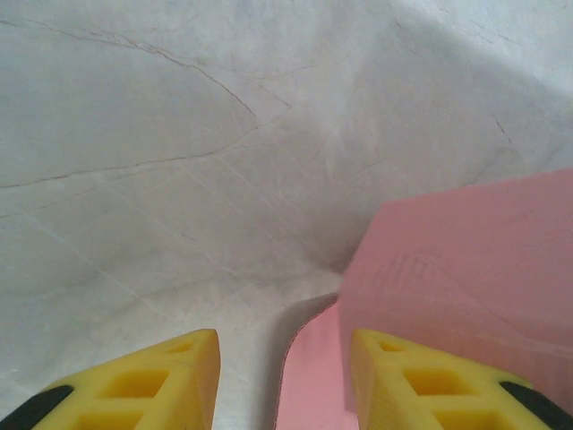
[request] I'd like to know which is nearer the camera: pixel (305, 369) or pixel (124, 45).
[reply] pixel (124, 45)
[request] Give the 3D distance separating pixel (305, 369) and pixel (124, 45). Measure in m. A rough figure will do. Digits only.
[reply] 0.14
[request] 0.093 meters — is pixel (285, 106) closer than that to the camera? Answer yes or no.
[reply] No.
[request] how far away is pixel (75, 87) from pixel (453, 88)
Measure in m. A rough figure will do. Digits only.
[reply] 0.18
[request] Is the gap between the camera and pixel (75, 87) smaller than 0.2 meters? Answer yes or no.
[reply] Yes.
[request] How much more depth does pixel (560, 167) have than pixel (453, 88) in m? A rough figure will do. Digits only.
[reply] 0.05
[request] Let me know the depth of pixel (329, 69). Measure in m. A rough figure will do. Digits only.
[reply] 0.16
